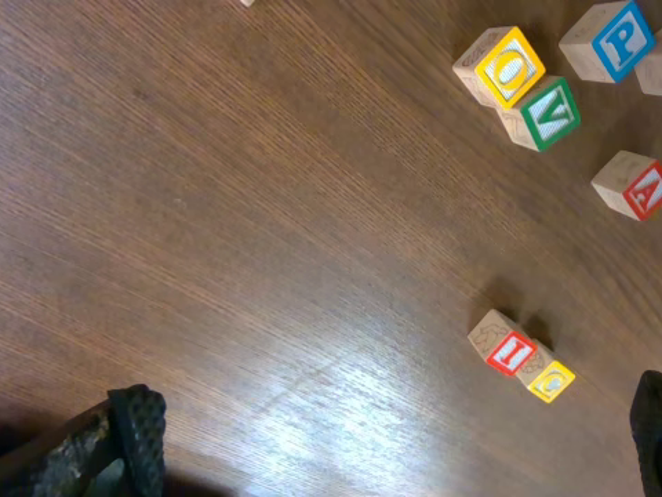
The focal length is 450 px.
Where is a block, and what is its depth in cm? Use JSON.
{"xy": [633, 185], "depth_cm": 27.9}
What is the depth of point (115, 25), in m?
0.21
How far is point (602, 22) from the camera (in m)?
0.24
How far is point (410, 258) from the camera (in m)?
0.30
